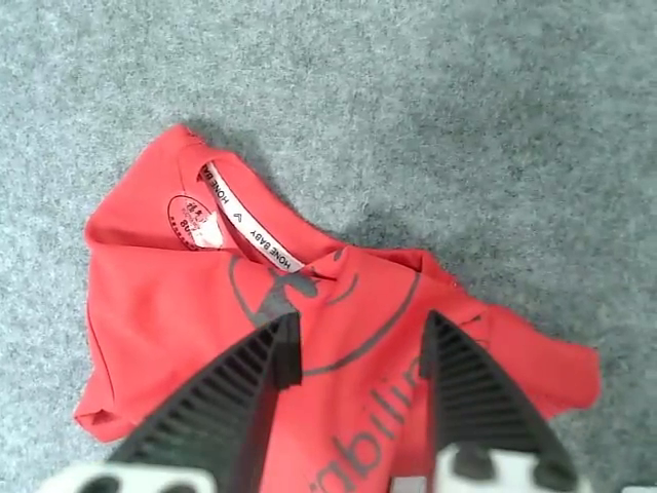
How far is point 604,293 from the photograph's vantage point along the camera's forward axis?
220 mm

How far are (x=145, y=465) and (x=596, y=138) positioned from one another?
0.223m

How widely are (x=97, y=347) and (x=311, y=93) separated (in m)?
0.163

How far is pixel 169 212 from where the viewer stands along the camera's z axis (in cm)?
22.4

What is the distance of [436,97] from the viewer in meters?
0.217

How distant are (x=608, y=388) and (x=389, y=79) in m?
0.182

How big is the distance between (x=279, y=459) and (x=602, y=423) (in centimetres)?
16.5

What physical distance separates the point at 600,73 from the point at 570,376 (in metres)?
0.135

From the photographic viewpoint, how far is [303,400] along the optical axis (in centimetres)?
16.6

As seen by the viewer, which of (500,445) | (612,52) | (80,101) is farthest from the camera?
(80,101)

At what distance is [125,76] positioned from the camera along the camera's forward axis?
0.759 feet

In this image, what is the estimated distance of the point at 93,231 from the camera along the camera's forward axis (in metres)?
0.223

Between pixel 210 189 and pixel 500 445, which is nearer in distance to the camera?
pixel 500 445

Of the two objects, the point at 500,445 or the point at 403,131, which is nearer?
the point at 500,445

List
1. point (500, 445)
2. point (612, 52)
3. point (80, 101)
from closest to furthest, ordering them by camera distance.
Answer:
point (500, 445) < point (612, 52) < point (80, 101)

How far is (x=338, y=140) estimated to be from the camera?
0.736 feet

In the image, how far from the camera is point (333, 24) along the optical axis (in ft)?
0.718

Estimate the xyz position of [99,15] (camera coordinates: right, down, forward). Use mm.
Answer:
(-112, -114, 229)

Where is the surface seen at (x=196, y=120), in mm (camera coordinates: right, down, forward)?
(-65, -63, 230)

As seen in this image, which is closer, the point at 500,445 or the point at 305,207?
the point at 500,445

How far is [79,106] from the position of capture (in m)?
0.235

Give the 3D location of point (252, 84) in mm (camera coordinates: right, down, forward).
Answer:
(-36, -79, 226)

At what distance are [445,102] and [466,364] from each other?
14.8 centimetres
